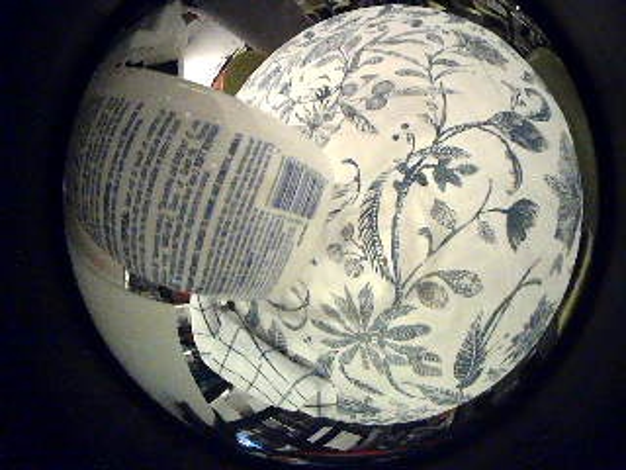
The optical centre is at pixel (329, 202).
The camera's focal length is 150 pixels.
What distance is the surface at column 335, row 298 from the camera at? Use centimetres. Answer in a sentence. Looking through the camera, the surface at column 335, row 298 is about 11.2 centimetres away.
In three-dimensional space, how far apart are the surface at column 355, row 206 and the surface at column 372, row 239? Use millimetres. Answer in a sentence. The estimated distance from the surface at column 372, row 239 to the surface at column 355, row 206 is 30 millimetres.
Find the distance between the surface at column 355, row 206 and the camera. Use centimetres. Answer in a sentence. From the lens, the surface at column 355, row 206 is about 11.9 centimetres away.
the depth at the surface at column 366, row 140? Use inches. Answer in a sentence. Measured from the camera, the surface at column 366, row 140 is 4.9 inches away.
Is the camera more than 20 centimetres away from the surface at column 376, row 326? no
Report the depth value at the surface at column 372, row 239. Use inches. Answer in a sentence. The estimated depth of the surface at column 372, row 239 from the camera is 4.2 inches.
